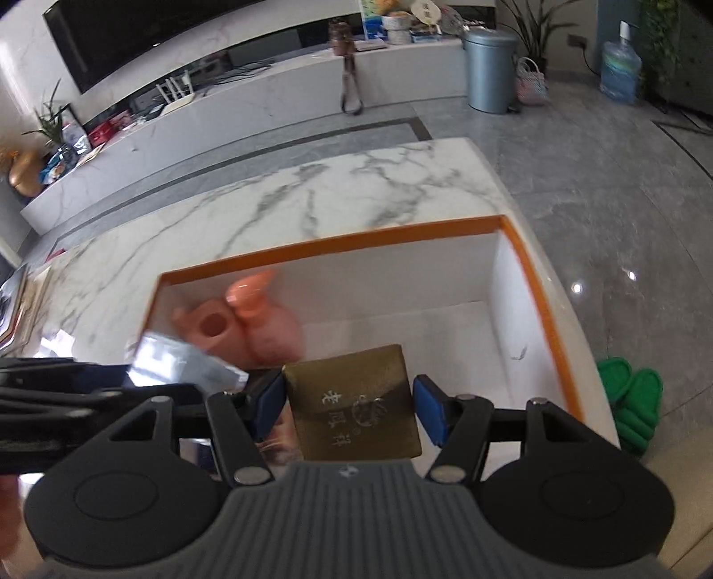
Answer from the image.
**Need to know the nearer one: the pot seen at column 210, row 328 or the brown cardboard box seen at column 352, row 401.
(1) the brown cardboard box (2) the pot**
(1) the brown cardboard box

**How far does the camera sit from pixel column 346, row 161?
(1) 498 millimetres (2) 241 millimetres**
(1) 498 millimetres

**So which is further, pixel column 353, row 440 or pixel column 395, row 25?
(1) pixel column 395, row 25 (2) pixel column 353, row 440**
(1) pixel column 395, row 25

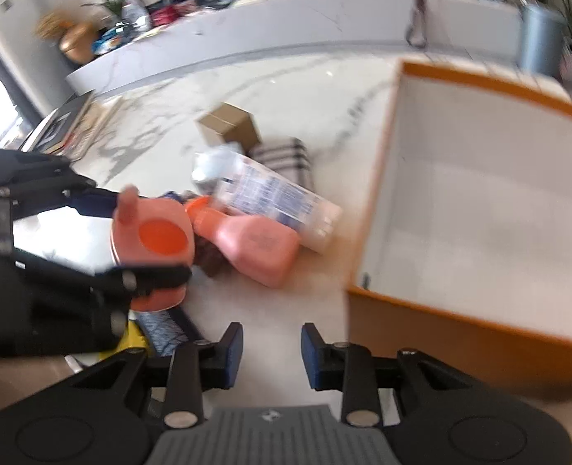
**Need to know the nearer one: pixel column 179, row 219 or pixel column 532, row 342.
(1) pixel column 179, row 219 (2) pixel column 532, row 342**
(2) pixel column 532, row 342

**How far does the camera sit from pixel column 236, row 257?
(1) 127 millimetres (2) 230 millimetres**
(2) 230 millimetres

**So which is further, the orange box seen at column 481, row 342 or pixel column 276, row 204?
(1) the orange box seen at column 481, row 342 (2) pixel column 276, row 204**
(2) pixel column 276, row 204

